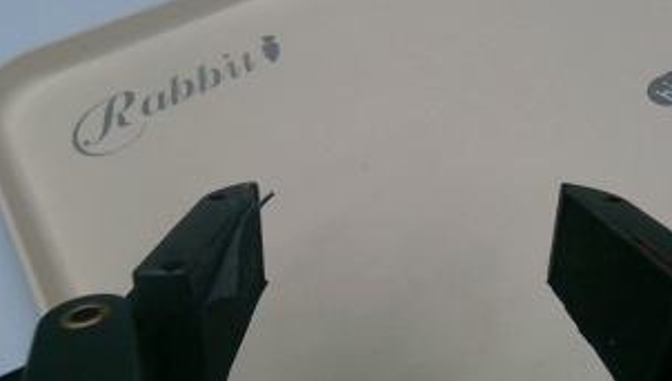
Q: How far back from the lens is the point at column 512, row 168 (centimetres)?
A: Around 19.3 centimeters
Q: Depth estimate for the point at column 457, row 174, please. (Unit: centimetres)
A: Around 19.1 centimeters
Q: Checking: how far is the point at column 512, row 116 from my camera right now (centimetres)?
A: Around 20.9 centimeters
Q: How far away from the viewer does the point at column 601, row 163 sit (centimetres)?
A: Around 19.3 centimeters
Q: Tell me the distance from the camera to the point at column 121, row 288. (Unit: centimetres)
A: Around 16.6 centimeters
